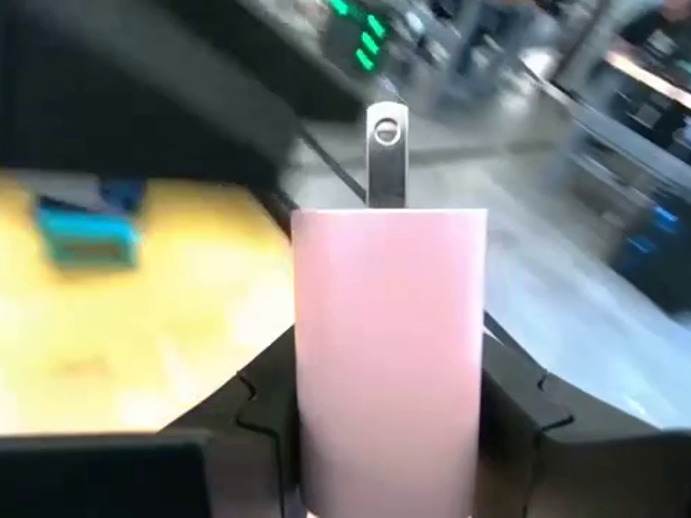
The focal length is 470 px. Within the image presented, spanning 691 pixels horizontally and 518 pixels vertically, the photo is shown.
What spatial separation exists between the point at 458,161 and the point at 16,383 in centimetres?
281.7

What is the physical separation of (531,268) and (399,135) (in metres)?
2.318

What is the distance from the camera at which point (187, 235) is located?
16.42 inches

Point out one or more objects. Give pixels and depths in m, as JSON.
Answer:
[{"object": "metal prong", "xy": [385, 144], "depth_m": 0.079}, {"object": "pink block", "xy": [387, 346], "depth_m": 0.063}]

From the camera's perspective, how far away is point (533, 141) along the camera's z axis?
11.759 ft

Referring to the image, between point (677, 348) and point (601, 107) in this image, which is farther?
point (601, 107)

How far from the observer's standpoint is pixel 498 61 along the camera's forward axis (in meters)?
3.490

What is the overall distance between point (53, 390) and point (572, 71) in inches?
166.91

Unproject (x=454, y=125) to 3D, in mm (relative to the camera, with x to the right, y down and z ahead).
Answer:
(753, -924, 3260)

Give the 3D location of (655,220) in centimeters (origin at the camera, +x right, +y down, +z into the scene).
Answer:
(154.5, -19.0, 234.0)

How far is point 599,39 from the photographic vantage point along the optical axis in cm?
349.5

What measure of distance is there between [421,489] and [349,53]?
3647 millimetres

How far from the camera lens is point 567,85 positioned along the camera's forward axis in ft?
12.279

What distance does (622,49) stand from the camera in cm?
262.4

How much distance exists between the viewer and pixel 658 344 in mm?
2096

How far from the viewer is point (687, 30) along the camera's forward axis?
2.781m

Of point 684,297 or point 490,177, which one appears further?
point 490,177

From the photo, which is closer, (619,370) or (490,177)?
(619,370)
